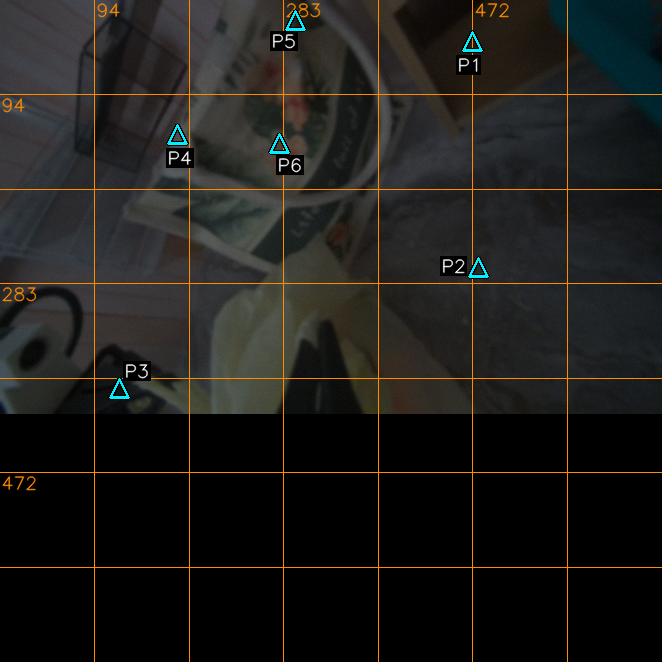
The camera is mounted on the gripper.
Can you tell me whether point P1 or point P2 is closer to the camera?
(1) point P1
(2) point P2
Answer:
2
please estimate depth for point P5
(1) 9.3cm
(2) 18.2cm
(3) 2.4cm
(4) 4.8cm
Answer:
2
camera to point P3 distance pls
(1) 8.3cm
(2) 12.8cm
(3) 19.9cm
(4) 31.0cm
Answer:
3
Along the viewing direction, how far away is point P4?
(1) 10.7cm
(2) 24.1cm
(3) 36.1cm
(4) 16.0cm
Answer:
4
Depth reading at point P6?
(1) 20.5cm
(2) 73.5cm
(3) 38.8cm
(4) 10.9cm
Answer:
1
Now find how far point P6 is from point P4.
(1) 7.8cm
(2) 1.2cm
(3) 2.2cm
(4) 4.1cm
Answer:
1
